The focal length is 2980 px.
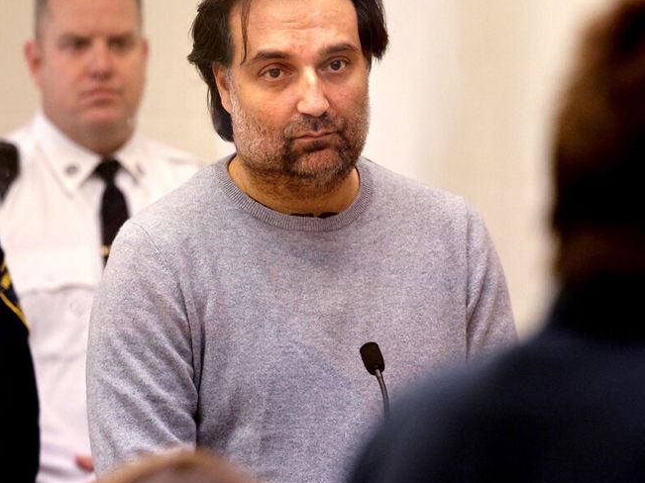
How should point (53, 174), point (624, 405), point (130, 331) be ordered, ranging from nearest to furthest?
point (624, 405)
point (130, 331)
point (53, 174)

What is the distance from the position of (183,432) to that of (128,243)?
1.07ft

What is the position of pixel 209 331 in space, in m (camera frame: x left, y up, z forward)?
(0.17, -0.13, 4.36)

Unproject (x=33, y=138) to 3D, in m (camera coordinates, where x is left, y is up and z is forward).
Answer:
(0.75, 0.27, 7.71)

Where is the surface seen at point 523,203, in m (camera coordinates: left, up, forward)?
(-0.52, 0.10, 7.70)

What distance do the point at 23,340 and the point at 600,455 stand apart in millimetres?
4103

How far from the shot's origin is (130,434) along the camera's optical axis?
4.20 metres

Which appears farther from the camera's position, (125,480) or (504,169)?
(504,169)

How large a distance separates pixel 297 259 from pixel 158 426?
17.0 inches

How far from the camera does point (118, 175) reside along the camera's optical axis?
7.70 m

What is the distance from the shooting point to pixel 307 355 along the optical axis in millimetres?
4389

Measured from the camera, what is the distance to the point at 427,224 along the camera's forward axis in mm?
4688

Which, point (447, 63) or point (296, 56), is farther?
point (447, 63)

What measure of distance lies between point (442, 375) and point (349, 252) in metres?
2.47

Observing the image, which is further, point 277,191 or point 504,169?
point 504,169

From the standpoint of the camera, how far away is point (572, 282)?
78.6 inches

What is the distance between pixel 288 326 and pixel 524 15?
3489mm

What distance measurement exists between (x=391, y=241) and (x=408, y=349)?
0.72 feet

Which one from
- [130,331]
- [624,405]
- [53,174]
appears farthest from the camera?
[53,174]

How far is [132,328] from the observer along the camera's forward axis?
14.1 feet

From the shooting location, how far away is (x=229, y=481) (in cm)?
215

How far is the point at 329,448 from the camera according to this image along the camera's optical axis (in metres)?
4.38

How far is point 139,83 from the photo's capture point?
25.9 feet
